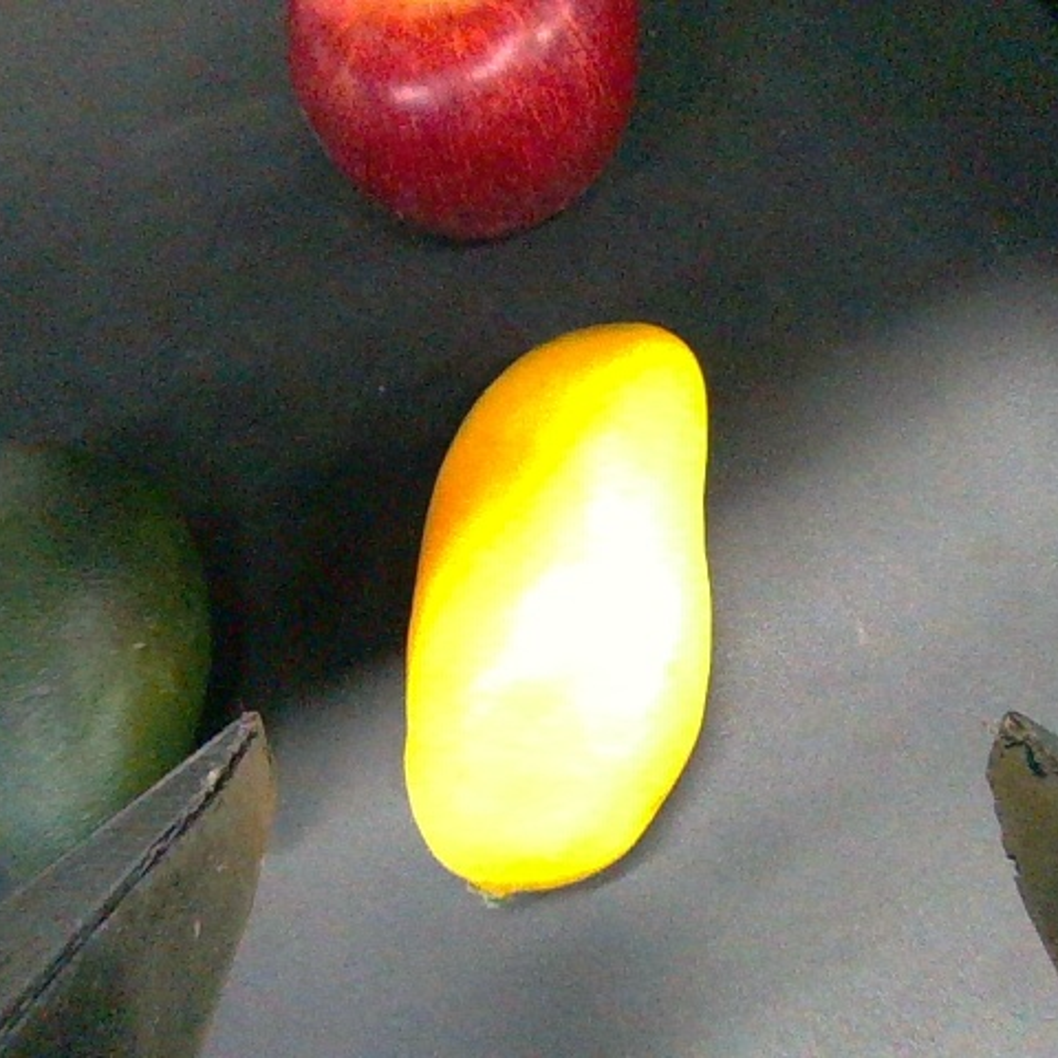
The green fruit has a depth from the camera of one hundred sixty-five millimetres.
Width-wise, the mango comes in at fifty-seven millimetres.
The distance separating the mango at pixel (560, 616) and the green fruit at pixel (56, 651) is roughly ninety-six millimetres.
